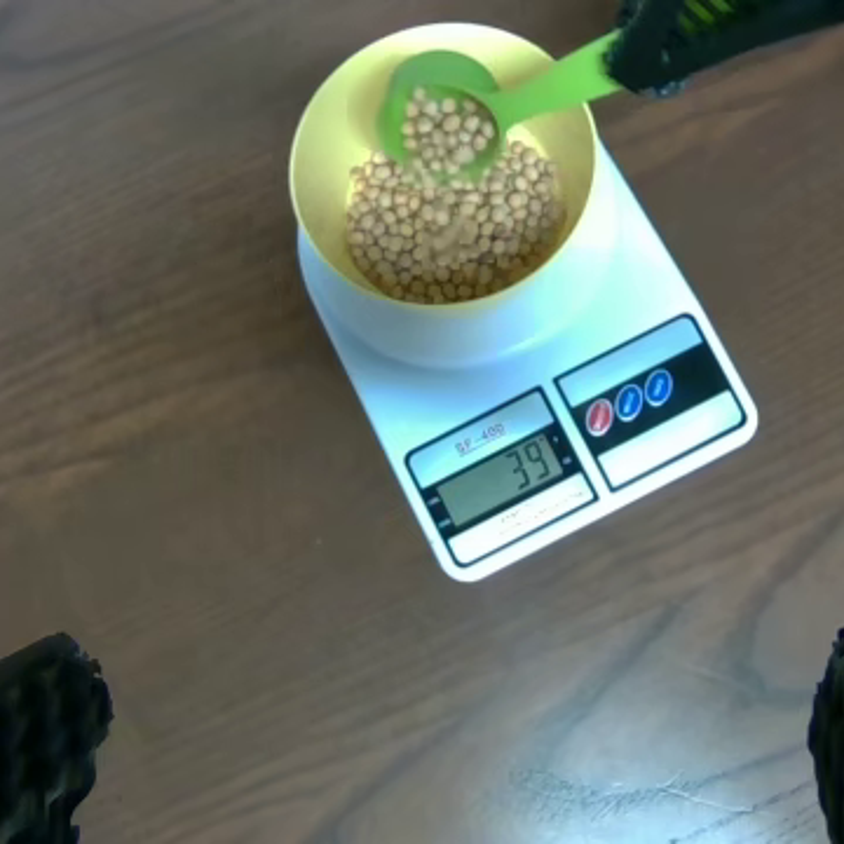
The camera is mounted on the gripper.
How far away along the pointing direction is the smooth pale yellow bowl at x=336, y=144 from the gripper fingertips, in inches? 10.4 in
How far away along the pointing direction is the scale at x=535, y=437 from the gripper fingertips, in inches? 8.7 in
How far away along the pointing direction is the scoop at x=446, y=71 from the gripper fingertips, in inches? 8.3 in
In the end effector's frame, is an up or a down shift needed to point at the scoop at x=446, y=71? Up
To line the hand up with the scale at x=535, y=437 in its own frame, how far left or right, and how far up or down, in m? Right 0.031 m and down 0.078 m
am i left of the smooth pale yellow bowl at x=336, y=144 No
